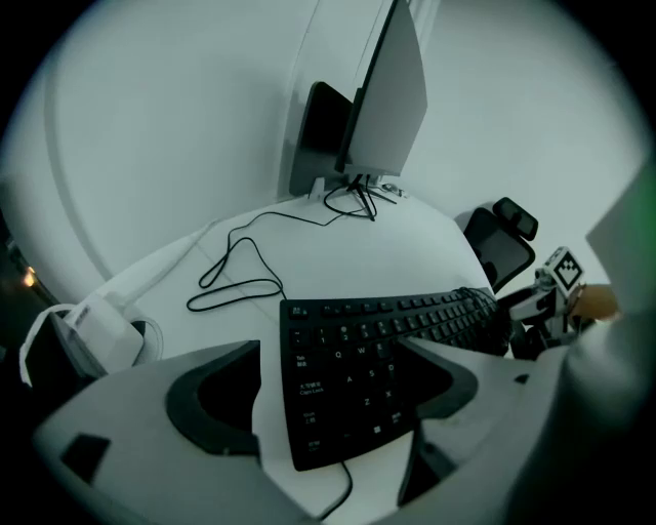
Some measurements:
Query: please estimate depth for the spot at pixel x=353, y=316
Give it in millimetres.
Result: 145 mm
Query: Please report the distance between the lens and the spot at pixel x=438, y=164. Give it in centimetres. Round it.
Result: 80 cm
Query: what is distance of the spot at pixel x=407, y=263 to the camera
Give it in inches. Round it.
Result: 12 in
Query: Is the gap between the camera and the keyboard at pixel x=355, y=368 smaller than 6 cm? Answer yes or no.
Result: No
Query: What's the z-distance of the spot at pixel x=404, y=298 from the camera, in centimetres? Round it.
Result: 18 cm
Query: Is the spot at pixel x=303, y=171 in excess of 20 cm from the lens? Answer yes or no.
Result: Yes
